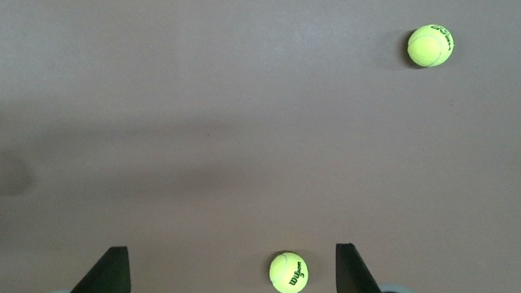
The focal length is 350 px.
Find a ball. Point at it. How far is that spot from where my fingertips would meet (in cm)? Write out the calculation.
Where the fingertips would meet: at (233, 249), depth ~ 16.4 cm
Ball: at (289, 273), depth ~ 60.0 cm
Ahead = object depth - fingertip depth = 60.0 - 16.4 = 43.6 cm
Right of the fingertips ~ 6.9 cm
Down from the fingertips ~ 20.0 cm
Straight-line distance = sqrt(ahead**2 + right**2 + down**2) = sqrt(43.6**2 + 6.9**2 + 20.0**2) = 48.5 cm
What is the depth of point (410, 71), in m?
0.603
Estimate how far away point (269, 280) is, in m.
0.661
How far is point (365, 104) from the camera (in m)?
0.611
